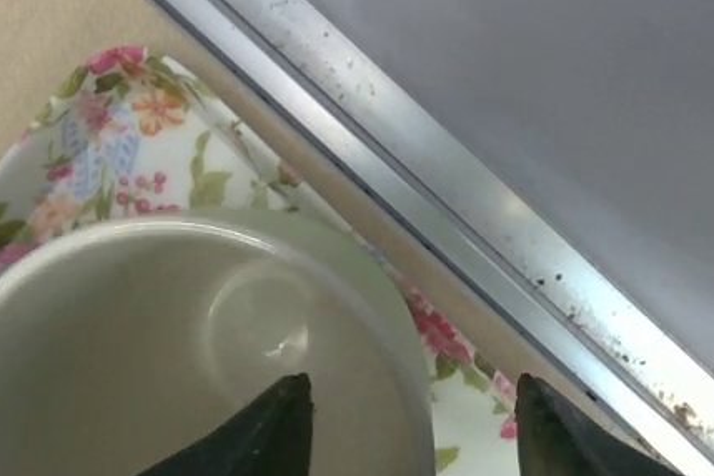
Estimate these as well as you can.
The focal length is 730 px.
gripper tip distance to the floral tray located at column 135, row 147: 4.9 in
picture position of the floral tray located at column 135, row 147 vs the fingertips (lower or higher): higher
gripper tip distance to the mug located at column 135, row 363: 2.7 in
